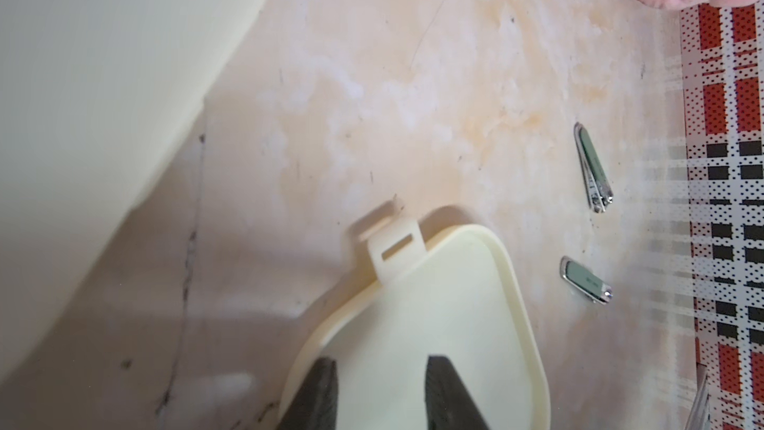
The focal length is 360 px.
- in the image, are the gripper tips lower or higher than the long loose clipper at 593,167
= Lower
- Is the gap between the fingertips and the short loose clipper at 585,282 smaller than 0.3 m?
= Yes
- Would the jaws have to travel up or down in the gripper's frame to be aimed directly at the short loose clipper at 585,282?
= down
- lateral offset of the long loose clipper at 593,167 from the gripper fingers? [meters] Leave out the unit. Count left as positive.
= -0.136
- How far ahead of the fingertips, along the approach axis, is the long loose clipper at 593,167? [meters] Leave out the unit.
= 0.138
